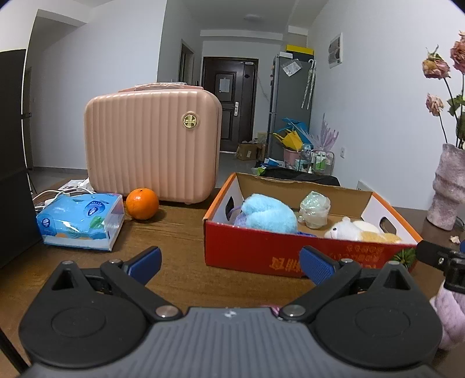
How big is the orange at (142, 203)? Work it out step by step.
True size ≈ 6.0 cm
Endpoints: (142, 187), (142, 220)
Size in pixels = 220 - 187 = 33 px
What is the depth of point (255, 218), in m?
0.281
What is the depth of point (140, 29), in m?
1.971
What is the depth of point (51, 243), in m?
0.254
